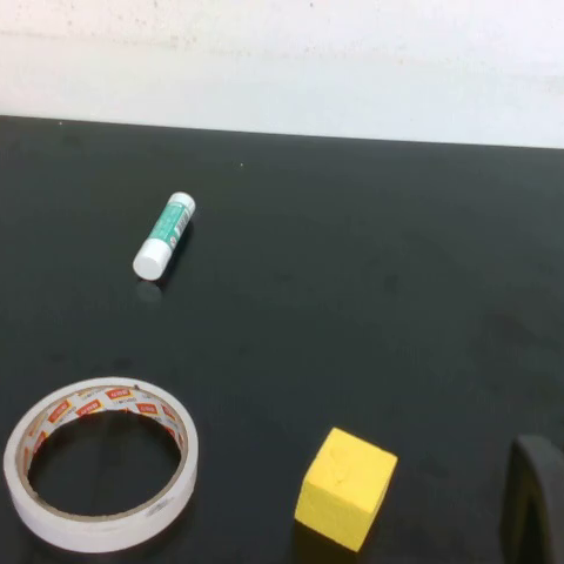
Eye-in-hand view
### need width of the yellow cube
A) 1.4 inches
B) 2.0 inches
C) 3.0 inches
D) 4.4 inches
A

### How long do you think the yellow cube is?
A) 3.0 inches
B) 2.0 inches
B

### Please report the distance between the lens and the yellow cube.
A) 12.8 inches
B) 6.2 inches
C) 3.0 inches
D) 26.6 inches
A

